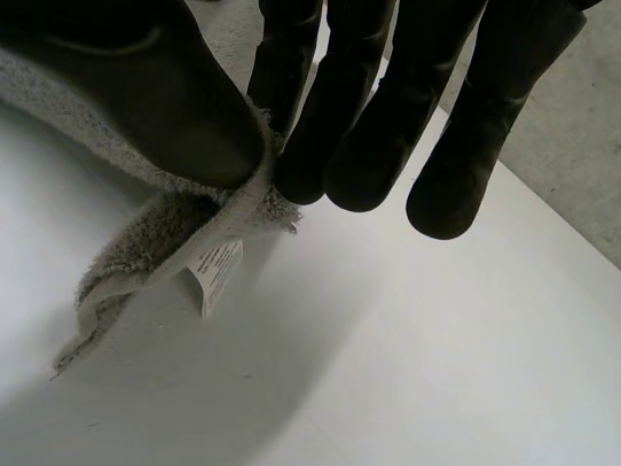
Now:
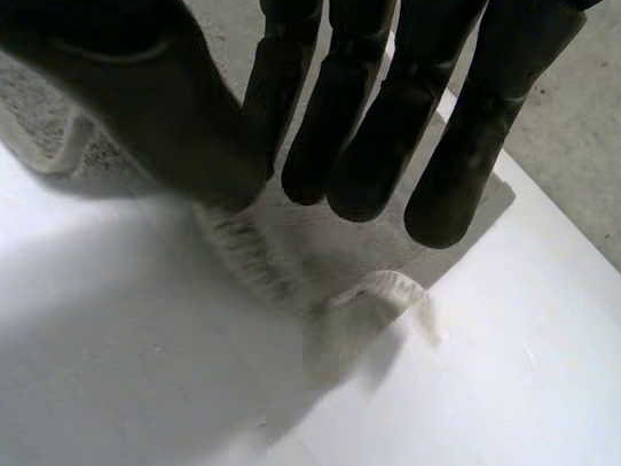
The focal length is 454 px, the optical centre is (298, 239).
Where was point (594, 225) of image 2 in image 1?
[540, 180]
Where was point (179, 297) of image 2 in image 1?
[172, 285]
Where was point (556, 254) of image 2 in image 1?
[503, 211]
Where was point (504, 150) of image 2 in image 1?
hidden
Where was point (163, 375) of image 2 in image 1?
[167, 345]
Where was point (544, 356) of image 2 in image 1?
[489, 301]
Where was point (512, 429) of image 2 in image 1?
[459, 362]
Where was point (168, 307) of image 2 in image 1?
[164, 293]
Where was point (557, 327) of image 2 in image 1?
[502, 276]
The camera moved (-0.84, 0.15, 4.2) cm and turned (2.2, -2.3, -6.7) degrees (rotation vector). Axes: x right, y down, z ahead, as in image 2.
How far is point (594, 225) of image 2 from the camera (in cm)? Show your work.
Match in image 1: (540, 180)
Lens distortion: small
Without the rotation = (540, 180) rotated by (-2.2, 2.3, 6.7) degrees = (567, 227)
Parallax in x = 567 - 594 = -27 px
Pixels from centre = 567 - 298 = 269 px
Depth = (focal length * move right - pixels from centre * move ahead) / parallax = (454 * (-0.84) - 269 * 4.2) / (-27) = (-381.36 - 1129.8) / (-27) = -1511.16 / (-27) = 56.0 cm
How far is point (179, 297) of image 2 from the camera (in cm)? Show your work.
Match in image 1: (172, 285)
Lens distortion: small
Without the rotation = (172, 285) rotated by (-2.2, 2.3, 6.7) degrees = (185, 288)
Parallax in y = 288 - 297 = -9 px, too small to triangulate
Estimated depth ~ 16.1 cm
